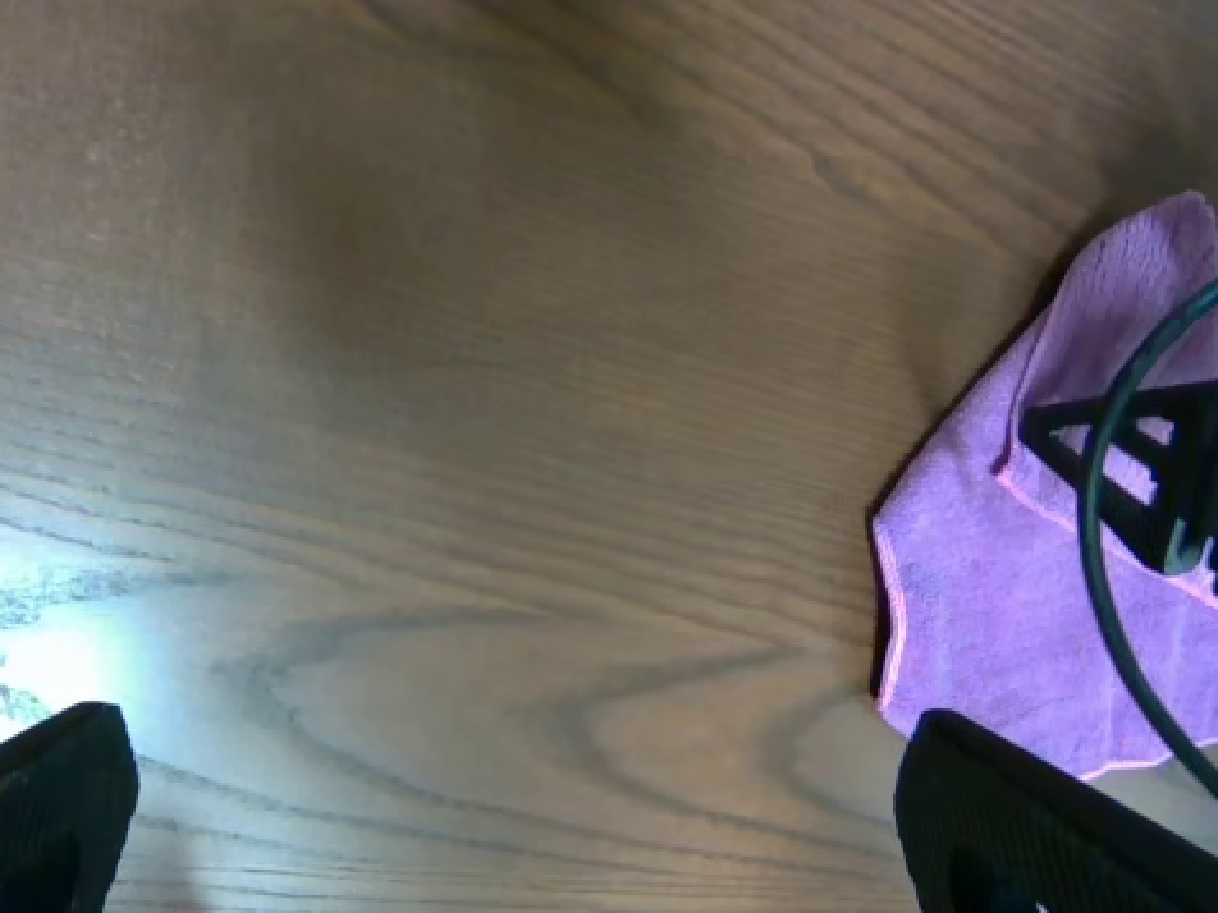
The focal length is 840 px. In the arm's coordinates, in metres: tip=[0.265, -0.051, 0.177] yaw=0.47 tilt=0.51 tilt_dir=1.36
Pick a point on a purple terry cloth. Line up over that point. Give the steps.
Purple terry cloth: at (999, 658)
Where the gripper would land: (316, 517)
Gap right in the picture ≈ 0.299 m
Gap up in the picture ≈ -0.074 m
Picture right, in the arm's axes = (cos(yaw), sin(yaw)) = (cos(0.47), sin(0.47)) = (0.892, 0.453)
Picture up, in the arm's axes = (-sin(yaw), cos(yaw)) = (-0.453, 0.892)
Move = gap right × picture right + gap up × picture up = 0.299 × (0.892, 0.453) + (-0.074) × (-0.453, 0.892) = (0.300, 0.069) m
New position = tip + move = (0.265, -0.051) + (0.300, 0.069) = (0.565, 0.018) m
Distance to move = √(0.300² + 0.069²) = 0.308 m
Lined up before the move (within 0.02 m)? 0.308 ≥ 0.02, so no
